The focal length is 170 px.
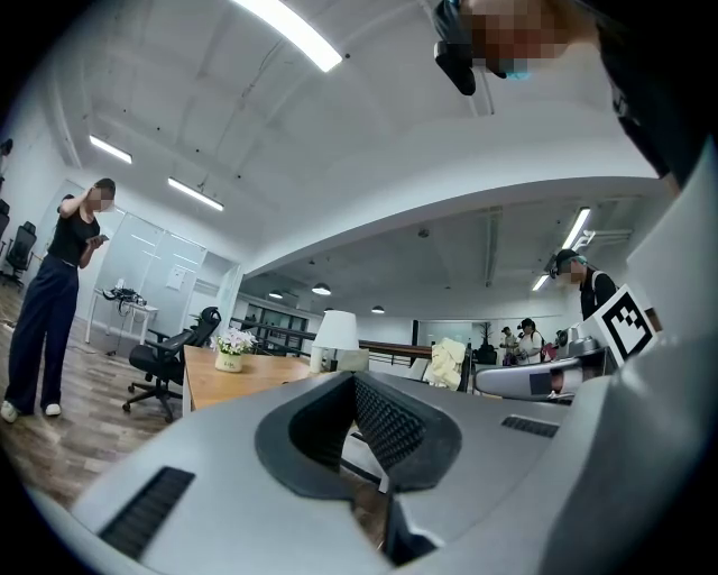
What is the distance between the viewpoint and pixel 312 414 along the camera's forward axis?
0.064 metres

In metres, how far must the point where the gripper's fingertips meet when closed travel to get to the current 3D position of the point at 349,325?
0.646

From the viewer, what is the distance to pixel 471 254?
3.690m

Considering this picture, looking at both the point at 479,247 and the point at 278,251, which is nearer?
the point at 278,251

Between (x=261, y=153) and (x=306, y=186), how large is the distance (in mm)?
1073

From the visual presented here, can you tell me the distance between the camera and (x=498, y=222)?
8.625 ft

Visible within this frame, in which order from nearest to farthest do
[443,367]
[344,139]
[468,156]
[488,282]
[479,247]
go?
[443,367]
[468,156]
[344,139]
[479,247]
[488,282]

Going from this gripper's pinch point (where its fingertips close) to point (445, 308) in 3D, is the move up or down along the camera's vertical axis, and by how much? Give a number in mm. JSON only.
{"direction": "down", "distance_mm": 646}

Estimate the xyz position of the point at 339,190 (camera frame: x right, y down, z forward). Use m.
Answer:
(-0.242, -1.462, 2.314)

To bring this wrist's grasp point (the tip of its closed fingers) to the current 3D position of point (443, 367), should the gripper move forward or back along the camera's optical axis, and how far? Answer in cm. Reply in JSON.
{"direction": "forward", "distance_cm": 72.8}

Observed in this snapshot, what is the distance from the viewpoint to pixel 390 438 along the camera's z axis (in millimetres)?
63

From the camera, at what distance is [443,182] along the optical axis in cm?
129.9

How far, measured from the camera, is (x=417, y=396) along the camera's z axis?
2.60 inches

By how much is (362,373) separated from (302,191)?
150.59 inches

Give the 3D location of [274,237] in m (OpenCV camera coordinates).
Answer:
(-1.756, -1.096, 3.375)

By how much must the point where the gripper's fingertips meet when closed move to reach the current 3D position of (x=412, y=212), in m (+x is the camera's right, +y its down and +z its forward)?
(0.517, -0.752, 1.337)

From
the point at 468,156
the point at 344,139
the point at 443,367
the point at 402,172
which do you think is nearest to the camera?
the point at 443,367

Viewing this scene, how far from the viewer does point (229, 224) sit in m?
3.439

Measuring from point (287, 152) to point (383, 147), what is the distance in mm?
1654

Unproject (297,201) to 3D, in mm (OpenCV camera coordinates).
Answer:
(-1176, -1768, 3135)

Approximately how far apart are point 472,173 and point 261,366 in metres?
2.139

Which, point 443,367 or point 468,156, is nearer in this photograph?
point 443,367

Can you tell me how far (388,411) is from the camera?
6.8cm

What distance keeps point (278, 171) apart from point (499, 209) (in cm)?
401.8

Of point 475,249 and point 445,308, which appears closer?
point 475,249

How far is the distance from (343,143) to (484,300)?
5.888 meters

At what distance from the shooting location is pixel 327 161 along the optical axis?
98.56 inches
